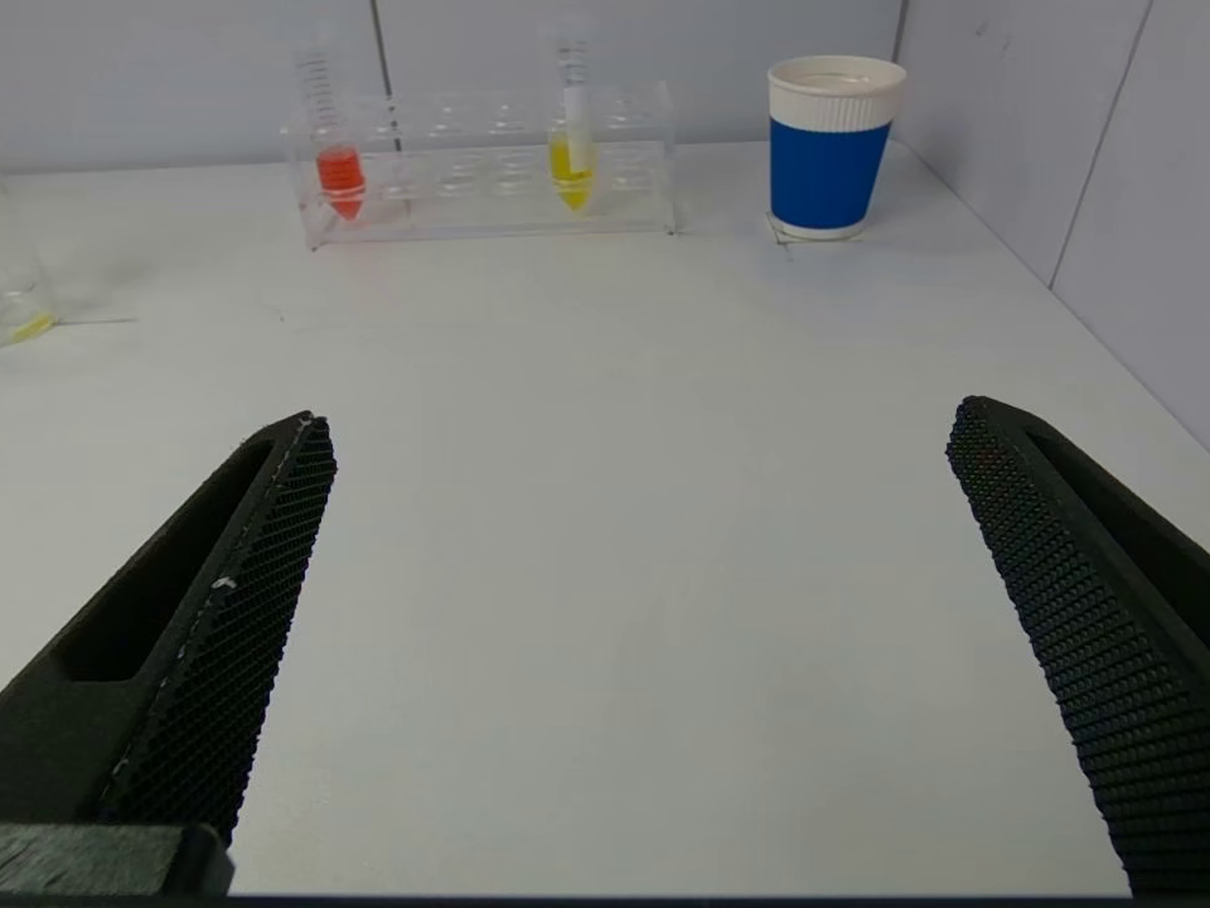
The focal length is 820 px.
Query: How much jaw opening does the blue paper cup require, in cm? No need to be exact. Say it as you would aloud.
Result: Six centimetres
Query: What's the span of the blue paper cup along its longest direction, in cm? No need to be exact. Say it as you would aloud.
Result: Eleven centimetres
